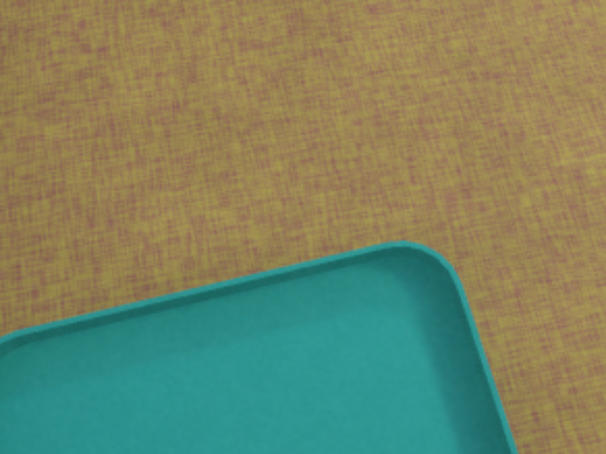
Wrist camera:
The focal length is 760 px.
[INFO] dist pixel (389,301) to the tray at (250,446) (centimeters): 10.5
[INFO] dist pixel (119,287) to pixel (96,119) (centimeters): 10.6
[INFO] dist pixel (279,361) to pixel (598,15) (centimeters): 29.7
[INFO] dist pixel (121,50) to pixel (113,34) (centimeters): 1.4
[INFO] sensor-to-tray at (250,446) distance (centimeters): 38.2
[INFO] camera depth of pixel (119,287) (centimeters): 41.7
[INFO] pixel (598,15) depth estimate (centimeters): 47.7
